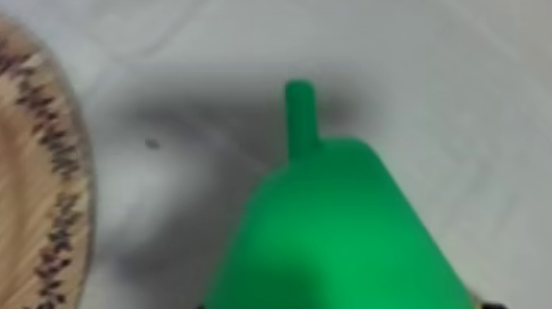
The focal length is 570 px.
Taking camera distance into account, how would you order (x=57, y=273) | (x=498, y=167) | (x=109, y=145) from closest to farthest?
(x=57, y=273) → (x=109, y=145) → (x=498, y=167)

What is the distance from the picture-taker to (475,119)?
40.3 cm

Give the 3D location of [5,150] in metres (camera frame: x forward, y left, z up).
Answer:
(0.348, 0.181, 0.006)

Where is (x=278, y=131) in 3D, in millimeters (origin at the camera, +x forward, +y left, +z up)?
(381, -2, 16)

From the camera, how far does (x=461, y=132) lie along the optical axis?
40.0 cm

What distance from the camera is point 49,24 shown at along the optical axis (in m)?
0.369

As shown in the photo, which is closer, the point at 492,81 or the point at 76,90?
the point at 76,90

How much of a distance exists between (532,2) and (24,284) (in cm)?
41.0

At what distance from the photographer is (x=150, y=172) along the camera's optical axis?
0.364 metres

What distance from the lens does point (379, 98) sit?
395 millimetres

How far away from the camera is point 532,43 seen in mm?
416

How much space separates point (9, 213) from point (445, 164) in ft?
0.993

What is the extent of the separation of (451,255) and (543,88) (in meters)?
0.157

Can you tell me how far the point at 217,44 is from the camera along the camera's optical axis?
0.384 meters

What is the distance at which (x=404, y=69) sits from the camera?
1.314 ft

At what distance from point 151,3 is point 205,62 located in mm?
58

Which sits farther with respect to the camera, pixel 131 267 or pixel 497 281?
pixel 497 281

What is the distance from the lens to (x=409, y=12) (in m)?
0.408

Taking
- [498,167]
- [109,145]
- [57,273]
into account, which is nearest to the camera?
[57,273]

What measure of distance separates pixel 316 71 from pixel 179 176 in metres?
0.118

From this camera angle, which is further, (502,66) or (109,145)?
(502,66)

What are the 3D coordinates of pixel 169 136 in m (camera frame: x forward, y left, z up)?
(0.370, 0.070, 0.012)

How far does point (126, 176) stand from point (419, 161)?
20.0cm
